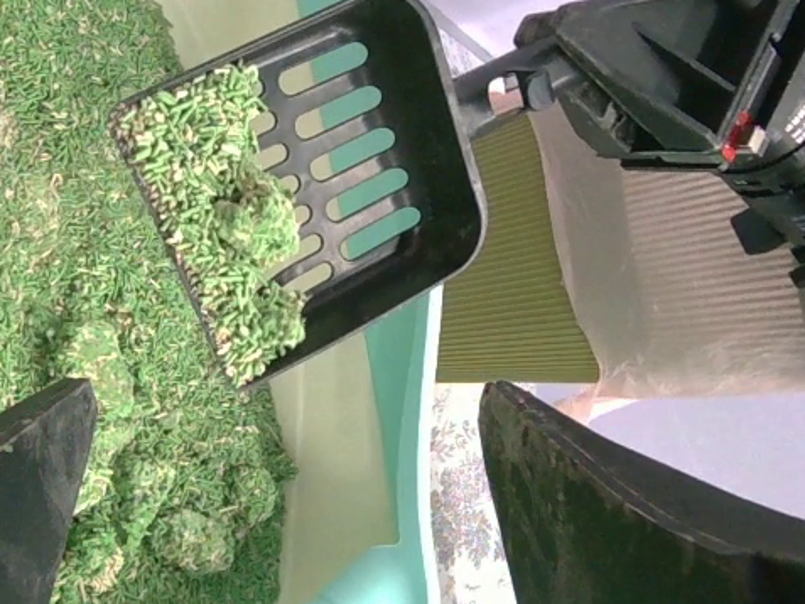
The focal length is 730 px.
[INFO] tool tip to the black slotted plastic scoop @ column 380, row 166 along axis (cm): 12.4
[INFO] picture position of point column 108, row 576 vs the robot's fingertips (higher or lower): lower
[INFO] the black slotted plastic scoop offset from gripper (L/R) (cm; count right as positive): 3.2
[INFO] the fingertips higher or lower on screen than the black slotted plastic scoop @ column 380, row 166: lower
